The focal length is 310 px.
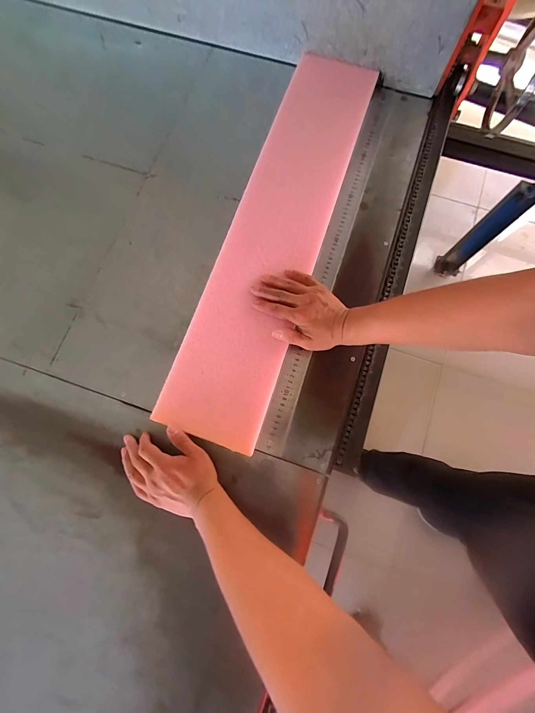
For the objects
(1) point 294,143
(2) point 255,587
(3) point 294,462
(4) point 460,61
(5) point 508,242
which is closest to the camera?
(2) point 255,587

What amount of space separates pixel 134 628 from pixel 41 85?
1.04 m

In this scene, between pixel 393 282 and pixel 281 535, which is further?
pixel 393 282

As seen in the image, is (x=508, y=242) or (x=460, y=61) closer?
(x=460, y=61)

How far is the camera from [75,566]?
0.46m

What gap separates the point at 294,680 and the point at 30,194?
0.80 meters

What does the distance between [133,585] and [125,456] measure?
18.1 centimetres

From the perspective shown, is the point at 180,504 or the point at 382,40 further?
the point at 382,40

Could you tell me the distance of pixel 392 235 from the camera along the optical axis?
22.80 inches

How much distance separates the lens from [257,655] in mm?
257

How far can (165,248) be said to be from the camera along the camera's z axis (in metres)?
0.57

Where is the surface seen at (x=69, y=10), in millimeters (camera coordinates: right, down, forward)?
(-439, -767, 689)

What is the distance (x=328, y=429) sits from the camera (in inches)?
19.71

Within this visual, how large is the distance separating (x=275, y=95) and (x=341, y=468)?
0.81 meters

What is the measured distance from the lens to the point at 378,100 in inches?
25.47

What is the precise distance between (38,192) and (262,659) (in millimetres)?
780

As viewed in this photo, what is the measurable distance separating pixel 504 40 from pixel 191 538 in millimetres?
2613

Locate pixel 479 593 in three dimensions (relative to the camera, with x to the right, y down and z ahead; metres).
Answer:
(0.706, 0.790, 1.039)

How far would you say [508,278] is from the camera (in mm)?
319

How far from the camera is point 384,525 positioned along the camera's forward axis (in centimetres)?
117.7

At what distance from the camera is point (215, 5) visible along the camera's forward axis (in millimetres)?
608

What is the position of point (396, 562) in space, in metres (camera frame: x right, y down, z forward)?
(0.467, 0.742, 1.123)

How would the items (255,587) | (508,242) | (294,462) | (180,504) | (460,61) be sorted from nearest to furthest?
1. (255,587)
2. (180,504)
3. (294,462)
4. (460,61)
5. (508,242)
